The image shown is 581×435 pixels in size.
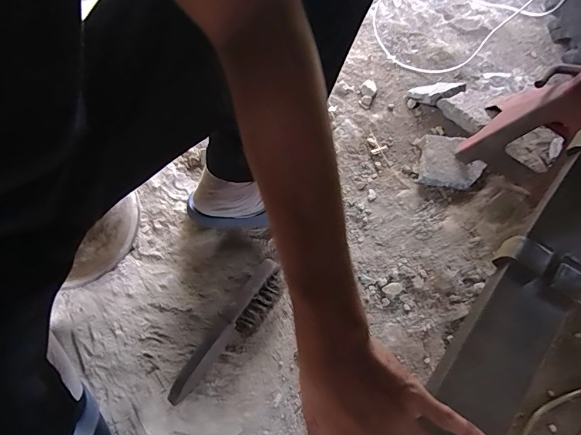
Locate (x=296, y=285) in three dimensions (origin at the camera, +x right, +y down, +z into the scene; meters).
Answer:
(0.003, 0.049, 0.279)

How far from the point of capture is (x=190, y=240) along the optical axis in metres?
0.632

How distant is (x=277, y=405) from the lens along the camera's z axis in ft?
1.741

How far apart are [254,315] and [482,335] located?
0.295m

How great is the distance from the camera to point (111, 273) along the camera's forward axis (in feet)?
1.959

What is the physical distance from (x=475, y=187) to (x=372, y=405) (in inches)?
22.48

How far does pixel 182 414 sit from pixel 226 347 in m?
0.103

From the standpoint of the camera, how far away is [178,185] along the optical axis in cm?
67.8

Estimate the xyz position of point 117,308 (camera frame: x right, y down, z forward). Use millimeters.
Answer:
(-266, 139, 571)

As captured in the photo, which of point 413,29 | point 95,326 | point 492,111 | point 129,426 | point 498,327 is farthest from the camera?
point 413,29

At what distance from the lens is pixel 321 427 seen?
29.9 cm

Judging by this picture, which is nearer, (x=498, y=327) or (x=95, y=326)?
(x=498, y=327)

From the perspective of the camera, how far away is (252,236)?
63.7cm

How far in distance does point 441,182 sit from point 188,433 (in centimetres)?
57.5

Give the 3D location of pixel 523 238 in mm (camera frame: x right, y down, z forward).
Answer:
(220, 20, 381)

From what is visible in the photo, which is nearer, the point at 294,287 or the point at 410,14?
the point at 294,287

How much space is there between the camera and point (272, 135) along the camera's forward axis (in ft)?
0.887

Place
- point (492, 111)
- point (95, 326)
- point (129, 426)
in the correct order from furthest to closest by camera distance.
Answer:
1. point (492, 111)
2. point (95, 326)
3. point (129, 426)

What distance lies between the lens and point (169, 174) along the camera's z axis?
680 mm

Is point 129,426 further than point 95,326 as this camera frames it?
No

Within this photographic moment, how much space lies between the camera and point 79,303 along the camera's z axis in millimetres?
573

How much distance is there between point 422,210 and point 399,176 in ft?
0.278

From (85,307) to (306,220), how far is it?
18.30 inches
